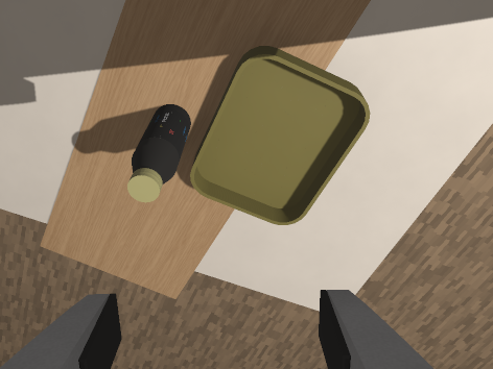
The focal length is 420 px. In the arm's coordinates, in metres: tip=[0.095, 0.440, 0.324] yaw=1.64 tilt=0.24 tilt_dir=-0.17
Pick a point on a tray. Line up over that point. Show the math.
Tray: at (278, 136)
Going straight down, the gripper lands at: (246, 38)
Gap right in the picture ≈ 0.038 m
Gap up in the picture ≈ -0.116 m
Picture right, in the arm's axes = (cos(yaw), sin(yaw)) = (cos(1.64), sin(1.64)) = (-0.069, 0.998)
Picture up, in the arm's axes = (-sin(yaw), cos(yaw)) = (-0.998, -0.069)
Move = gap right × picture right + gap up × picture up = 0.038 × (-0.069, 0.998) + (-0.116) × (-0.998, -0.069) = (0.113, 0.046) m
New position = tip + move = (0.095, 0.440) + (0.113, 0.046) = (0.208, 0.486) m
Distance to move = √(0.113² + 0.046²) = 0.122 m
Lined up to begin with (within 0.02 m)? 0.122 ≥ 0.02, so no
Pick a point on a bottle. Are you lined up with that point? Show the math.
Bottle: at (159, 152)
Going straight down, the gripper lands at: (246, 38)
Gap right in the picture ≈ -0.082 m
Gap up in the picture ≈ -0.080 m
Picture right, in the arm's axes = (cos(yaw), sin(yaw)) = (cos(1.64), sin(1.64)) = (-0.069, 0.998)
Picture up, in the arm's axes = (-sin(yaw), cos(yaw)) = (-0.998, -0.069)
Move = gap right × picture right + gap up × picture up = -0.082 × (-0.069, 0.998) + (-0.080) × (-0.998, -0.069) = (0.085, -0.076) m
New position = tip + move = (0.095, 0.440) + (0.085, -0.076) = (0.180, 0.364) m
Distance to move = √(0.085² + (-0.076)²) = 0.114 m
Lined up (within 0.02 m)? 0.114 ≥ 0.02, so no
